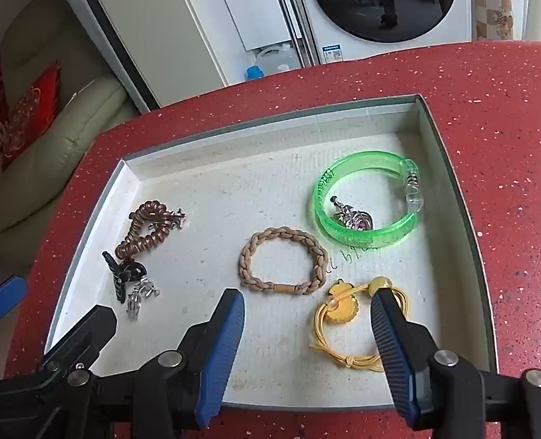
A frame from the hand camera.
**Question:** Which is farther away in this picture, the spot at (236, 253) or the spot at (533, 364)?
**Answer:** spot at (236, 253)

